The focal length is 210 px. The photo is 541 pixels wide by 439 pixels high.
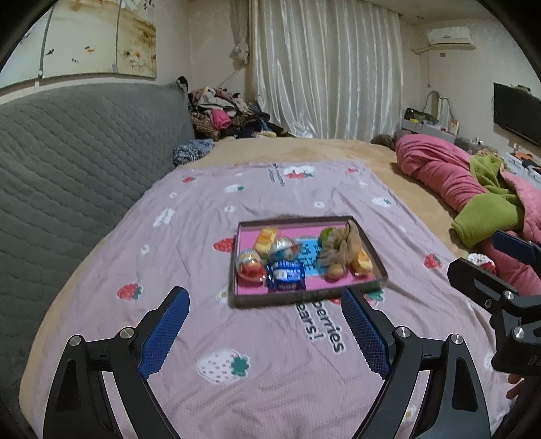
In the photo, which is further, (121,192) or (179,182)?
(179,182)

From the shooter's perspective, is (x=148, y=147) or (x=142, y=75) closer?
(x=148, y=147)

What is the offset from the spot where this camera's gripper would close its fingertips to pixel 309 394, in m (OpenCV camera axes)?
(0.057, 0.190, 0.088)

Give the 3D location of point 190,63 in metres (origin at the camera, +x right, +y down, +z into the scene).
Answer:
(-0.992, -2.161, 1.900)

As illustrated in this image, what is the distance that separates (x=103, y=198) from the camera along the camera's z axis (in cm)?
57.5

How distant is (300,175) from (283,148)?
1.738 ft

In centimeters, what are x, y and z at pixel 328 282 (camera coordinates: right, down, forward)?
(12.2, 10.2, 39.8)

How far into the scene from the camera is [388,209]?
0.607 metres

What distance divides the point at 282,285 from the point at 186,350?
210 mm

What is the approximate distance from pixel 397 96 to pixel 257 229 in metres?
3.240

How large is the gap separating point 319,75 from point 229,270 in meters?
2.684

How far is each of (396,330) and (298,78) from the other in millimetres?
2738

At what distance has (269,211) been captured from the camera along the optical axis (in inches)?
23.28

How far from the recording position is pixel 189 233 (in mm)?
538

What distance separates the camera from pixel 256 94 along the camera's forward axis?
2.161 m

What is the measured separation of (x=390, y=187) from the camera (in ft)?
2.503

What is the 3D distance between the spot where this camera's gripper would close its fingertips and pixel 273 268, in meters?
0.285

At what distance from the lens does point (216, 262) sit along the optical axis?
1.488 ft

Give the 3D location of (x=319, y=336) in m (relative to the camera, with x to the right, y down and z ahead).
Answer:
(0.084, 0.171, 0.301)

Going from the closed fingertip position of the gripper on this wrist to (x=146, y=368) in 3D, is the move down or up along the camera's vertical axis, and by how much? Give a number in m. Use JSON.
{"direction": "down", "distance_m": 0.018}

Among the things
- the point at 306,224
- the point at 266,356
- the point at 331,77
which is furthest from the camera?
the point at 331,77

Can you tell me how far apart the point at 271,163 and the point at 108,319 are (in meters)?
0.894

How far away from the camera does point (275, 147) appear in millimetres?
1315

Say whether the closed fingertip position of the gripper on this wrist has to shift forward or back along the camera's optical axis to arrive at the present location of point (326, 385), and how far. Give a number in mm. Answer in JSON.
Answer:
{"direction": "forward", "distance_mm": 97}

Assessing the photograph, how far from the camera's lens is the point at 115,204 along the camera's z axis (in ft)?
2.092

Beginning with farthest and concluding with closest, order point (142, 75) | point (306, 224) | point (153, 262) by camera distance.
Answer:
point (142, 75)
point (306, 224)
point (153, 262)

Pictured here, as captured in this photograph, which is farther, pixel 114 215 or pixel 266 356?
pixel 114 215
